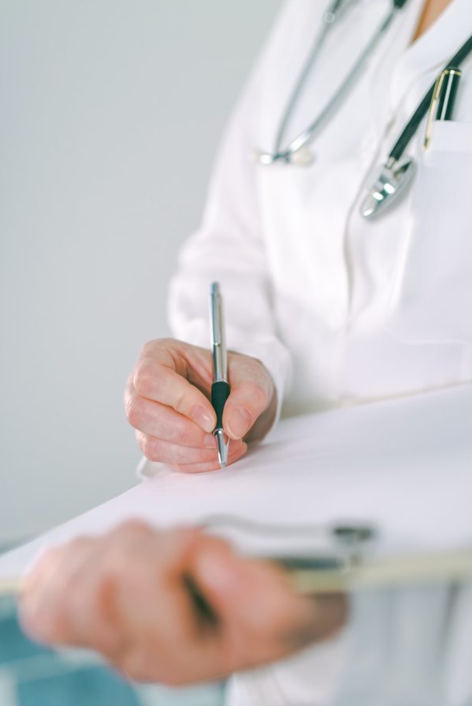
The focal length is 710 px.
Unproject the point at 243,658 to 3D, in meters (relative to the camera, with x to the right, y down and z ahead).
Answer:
(0.00, 0.13, 0.31)

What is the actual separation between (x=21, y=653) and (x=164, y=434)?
46.5 inches

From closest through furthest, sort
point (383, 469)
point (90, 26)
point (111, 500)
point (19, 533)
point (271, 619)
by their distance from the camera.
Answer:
point (271, 619) → point (383, 469) → point (111, 500) → point (90, 26) → point (19, 533)

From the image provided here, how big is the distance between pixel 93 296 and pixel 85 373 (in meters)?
0.15

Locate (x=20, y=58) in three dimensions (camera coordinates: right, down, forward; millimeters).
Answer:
(-374, -512, 1231)

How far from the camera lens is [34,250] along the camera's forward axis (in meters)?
1.33

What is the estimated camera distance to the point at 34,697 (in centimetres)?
139

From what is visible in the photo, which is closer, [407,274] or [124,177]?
[407,274]

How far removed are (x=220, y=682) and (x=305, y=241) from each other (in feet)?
3.46

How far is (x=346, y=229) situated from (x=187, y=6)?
743 mm

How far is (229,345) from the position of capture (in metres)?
0.72

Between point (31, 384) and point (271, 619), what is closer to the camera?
point (271, 619)

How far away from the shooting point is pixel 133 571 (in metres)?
0.30

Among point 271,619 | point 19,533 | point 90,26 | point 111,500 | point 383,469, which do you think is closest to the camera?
point 271,619

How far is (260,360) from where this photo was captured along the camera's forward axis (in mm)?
681

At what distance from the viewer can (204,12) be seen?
1240 millimetres

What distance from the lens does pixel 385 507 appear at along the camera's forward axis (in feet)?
1.17

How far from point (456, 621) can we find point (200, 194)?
3.48 feet

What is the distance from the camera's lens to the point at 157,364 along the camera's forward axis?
580mm

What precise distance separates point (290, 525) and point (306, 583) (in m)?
0.06

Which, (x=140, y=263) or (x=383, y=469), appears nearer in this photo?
(x=383, y=469)

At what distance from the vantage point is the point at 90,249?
4.34 ft

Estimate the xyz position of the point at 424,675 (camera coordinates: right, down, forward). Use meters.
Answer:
(0.10, 0.17, 0.38)
